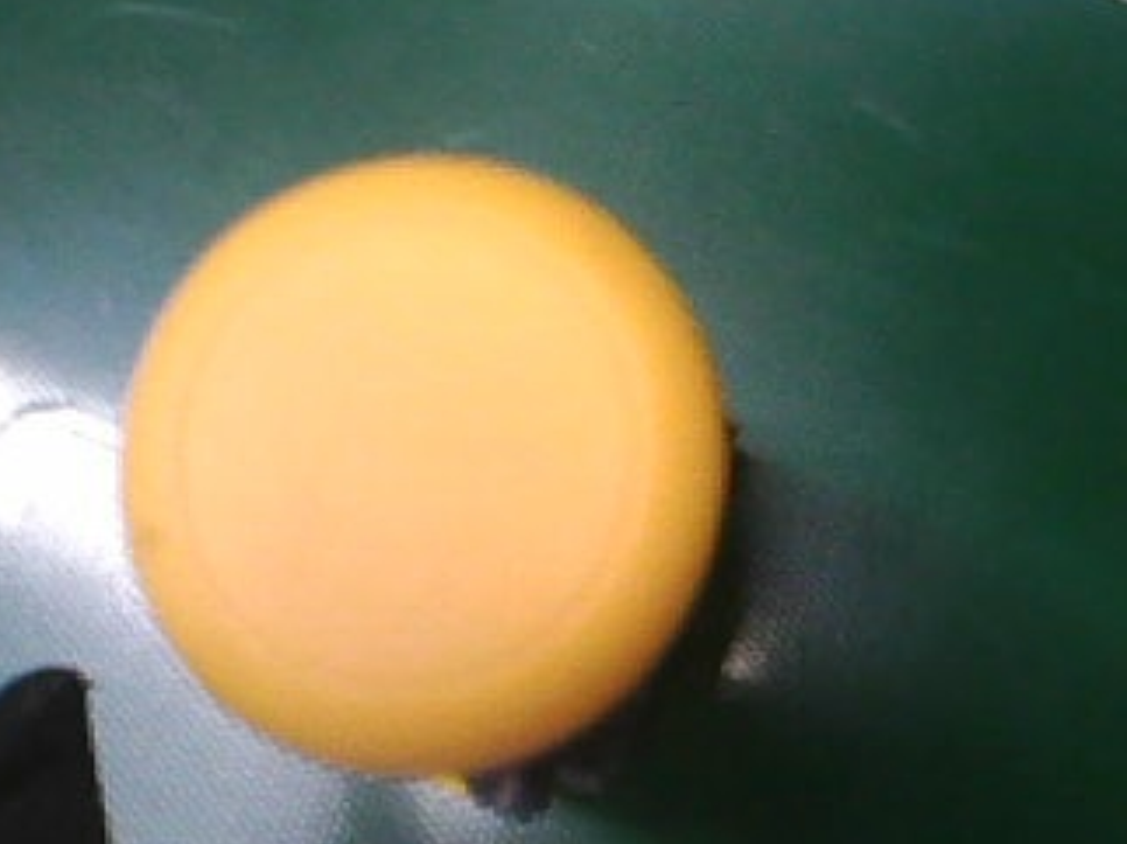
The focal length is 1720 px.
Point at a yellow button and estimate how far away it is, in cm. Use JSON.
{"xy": [432, 443], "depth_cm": 10.9}
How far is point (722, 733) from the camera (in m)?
0.173
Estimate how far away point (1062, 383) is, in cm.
17.9
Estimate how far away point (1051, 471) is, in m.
0.177
